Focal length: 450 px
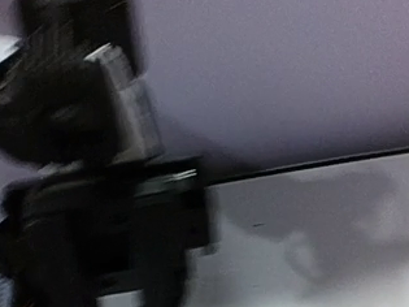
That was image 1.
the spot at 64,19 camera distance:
21 centimetres
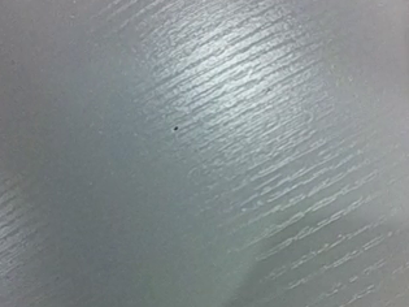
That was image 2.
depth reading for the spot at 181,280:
11 centimetres
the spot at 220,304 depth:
11 centimetres
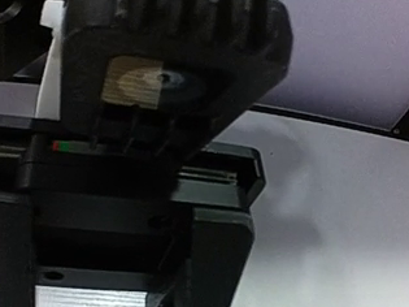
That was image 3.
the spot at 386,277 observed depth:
53 centimetres
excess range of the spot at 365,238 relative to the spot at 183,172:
43 centimetres
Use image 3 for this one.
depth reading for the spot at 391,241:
58 centimetres
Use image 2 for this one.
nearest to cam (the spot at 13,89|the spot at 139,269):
the spot at 139,269
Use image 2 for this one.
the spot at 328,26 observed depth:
12 centimetres
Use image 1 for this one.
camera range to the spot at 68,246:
18 centimetres
